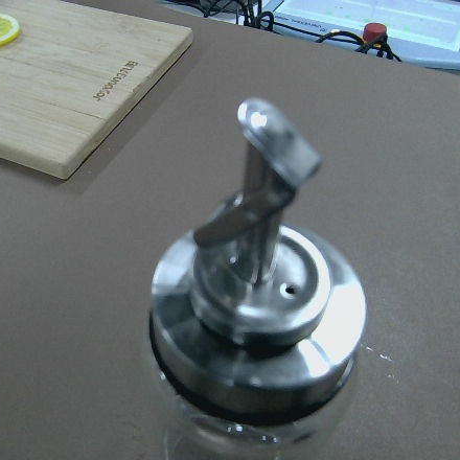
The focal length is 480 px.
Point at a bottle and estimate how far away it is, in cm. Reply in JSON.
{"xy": [256, 323], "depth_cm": 10.2}
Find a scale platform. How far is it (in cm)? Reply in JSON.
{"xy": [433, 33], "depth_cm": 65.7}
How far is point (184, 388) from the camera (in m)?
0.112
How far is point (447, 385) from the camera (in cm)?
26.8
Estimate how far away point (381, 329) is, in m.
0.291
